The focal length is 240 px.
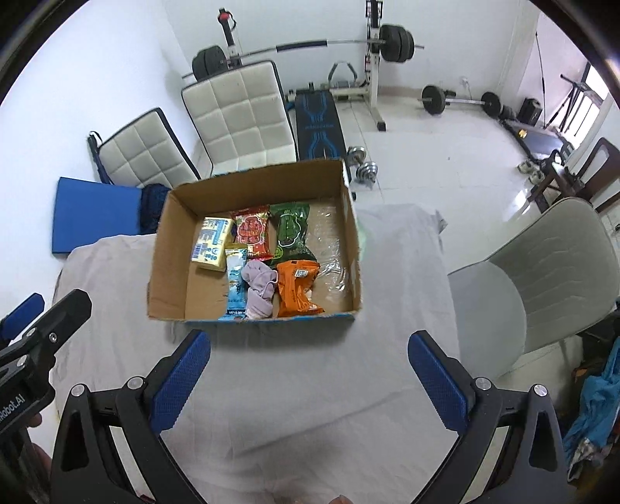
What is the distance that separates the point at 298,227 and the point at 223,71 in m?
0.781

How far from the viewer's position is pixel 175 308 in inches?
15.28

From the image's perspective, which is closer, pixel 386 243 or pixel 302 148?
pixel 386 243

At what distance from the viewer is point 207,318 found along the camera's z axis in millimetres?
408

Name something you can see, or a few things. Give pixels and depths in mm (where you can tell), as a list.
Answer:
- orange bag (297, 287): 359 mm
- red snack bag (252, 233): 429 mm
- light-blue pouch (236, 285): 390 mm
- green bag (291, 231): 396 mm
- crumpled lilac cloth (259, 289): 374 mm
- grey chair (543, 271)

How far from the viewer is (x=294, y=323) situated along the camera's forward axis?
0.391 m

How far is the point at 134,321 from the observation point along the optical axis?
0.423 metres

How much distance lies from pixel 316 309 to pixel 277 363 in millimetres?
115

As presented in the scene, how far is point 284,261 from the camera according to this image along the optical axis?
39.6 cm

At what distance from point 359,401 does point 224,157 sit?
3.452 feet

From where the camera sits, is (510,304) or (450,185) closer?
(510,304)

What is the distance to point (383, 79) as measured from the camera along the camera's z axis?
5.165 feet

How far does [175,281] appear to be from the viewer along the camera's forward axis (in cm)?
40.0

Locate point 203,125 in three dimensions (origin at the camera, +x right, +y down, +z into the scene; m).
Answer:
(-0.436, -0.563, 0.810)

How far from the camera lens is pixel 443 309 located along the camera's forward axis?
1.199 feet

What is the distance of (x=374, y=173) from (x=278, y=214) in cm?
104.2

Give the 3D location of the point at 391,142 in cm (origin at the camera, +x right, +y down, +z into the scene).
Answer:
(57.9, -82.9, 146.6)

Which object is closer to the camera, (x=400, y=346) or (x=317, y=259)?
(x=400, y=346)
